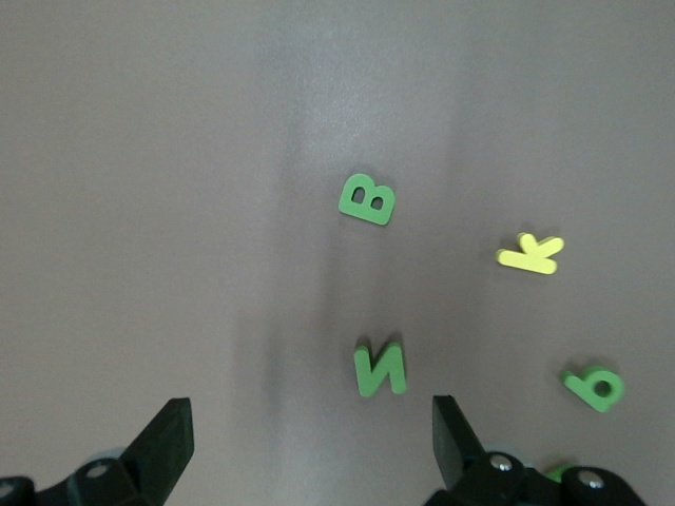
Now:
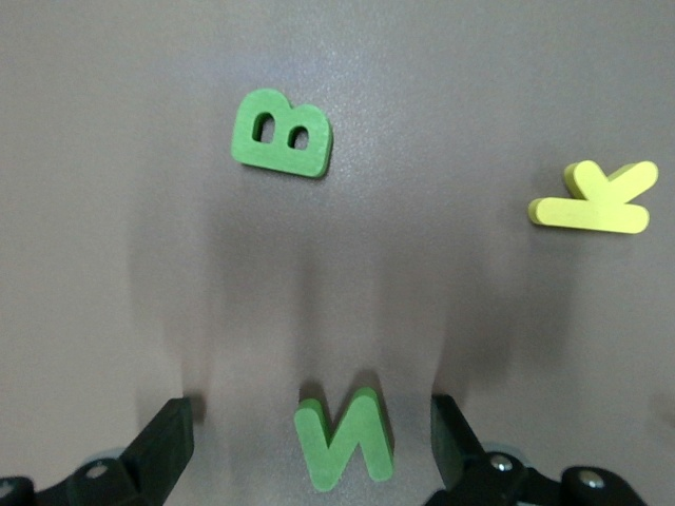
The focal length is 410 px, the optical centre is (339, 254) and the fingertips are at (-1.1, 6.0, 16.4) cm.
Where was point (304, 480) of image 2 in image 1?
[355, 390]
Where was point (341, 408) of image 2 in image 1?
[379, 352]
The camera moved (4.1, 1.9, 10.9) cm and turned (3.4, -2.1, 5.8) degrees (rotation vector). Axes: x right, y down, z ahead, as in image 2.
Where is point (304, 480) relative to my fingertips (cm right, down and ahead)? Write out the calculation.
In image 1: (355, 390)
Lens distortion: small
Corrected for the turn = (355, 390) rotated by (-3.4, 2.1, -5.8) degrees = (386, 415)
Disparity in x = 386 - 304 = 82 px
Pixels from centre = 386 - 339 = 47 px
Depth = (focal length · move right - pixels from centre · move ahead) / disparity = (410 · 4.1 - 47 · 10.9) / 82 = (1681 - 512.3) / 82 = 1168.7 / 82 = 14.3 cm
Right of the camera = (x - centre x) · depth / focal length = (304 - 339) · 14.3 / 410 = -1.2 cm
Down from the camera = (y - centre y) · depth / focal length = (480 - 254) · 14.3 / 410 = 7.9 cm
From the fingertips = (right, down, depth) - fingertips = (-1.2, 7.9, 14.3) - (-1.1, 6.0, 16.4) = (-0.1, 1.9, -2.1) cm
Between the fingers? maybe
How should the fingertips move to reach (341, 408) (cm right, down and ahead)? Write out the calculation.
In image 1: (379, 352)
Lens distortion: small
Corrected for the turn = (379, 352) rotated by (-3.4, 2.1, -5.8) degrees = (406, 373)
Disparity in x = 406 - 341 = 65 px
Pixels from centre = 406 - 339 = 67 px
Depth = (focal length · move right - pixels from centre · move ahead) / disparity = (410 · 4.1 - 67 · 10.9) / 65 = (1681 - 730.3) / 65 = 950.7 / 65 = 14.6 cm
Right of the camera = (x - centre x) · depth / focal length = (341 - 339) · 14.6 / 410 = 0.1 cm
Down from the camera = (y - centre y) · depth / focal length = (408 - 254) · 14.6 / 410 = 5.5 cm
From the fingertips = (right, down, depth) - fingertips = (0.1, 5.5, 14.6) - (-1.1, 6.0, 16.4) = (1.2, -0.5, -1.8) cm
Between the fingers? yes
